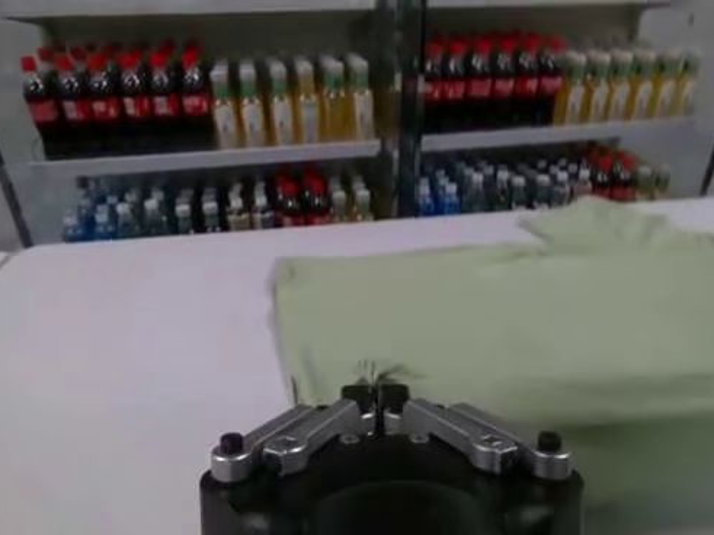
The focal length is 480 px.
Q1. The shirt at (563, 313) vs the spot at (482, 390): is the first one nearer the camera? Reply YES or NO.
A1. NO

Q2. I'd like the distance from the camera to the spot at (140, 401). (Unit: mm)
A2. 357

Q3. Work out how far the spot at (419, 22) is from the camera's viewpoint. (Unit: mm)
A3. 1117

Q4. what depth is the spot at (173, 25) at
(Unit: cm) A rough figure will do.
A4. 135

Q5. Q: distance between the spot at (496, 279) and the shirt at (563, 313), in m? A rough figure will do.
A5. 0.08

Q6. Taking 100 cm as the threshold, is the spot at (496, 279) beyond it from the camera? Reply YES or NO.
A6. NO

